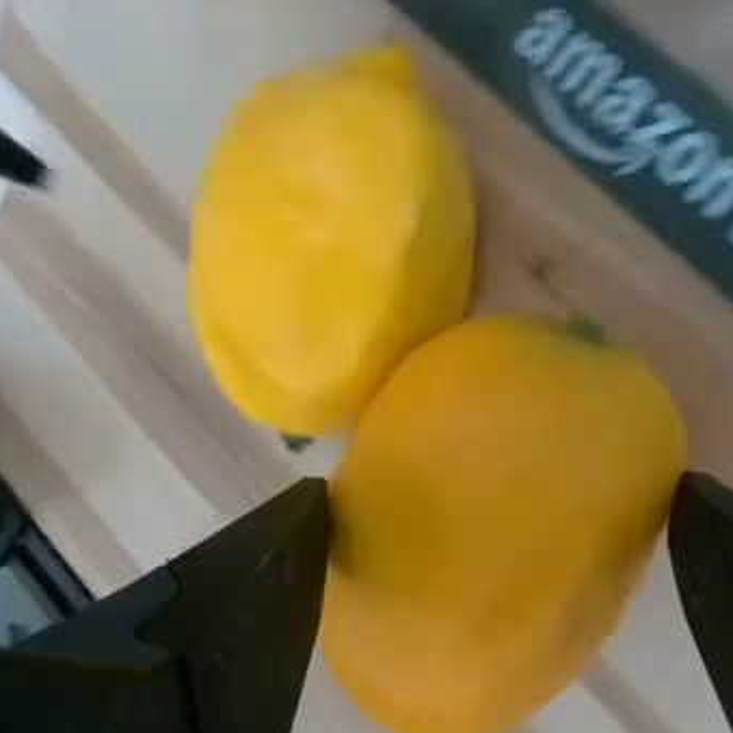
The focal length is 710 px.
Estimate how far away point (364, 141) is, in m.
0.110
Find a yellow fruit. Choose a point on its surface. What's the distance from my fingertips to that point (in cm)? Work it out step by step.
Where the fingertips would meet: at (503, 510), depth ≈ 10.9 cm
Yellow fruit: at (507, 474), depth ≈ 9.7 cm
Ahead = object depth − fingertip depth = 9.7 − 10.9 = -1.2 cm
Right of the fingertips ≈ -0.1 cm
Down from the fingertips ≈ -0.7 cm
Total distance = √(ahead² + right² + down²) = √((-1.2)² + (-0.1)² + (-0.7)²) = 1.4 cm
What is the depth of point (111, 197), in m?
0.177
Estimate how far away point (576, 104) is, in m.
0.130
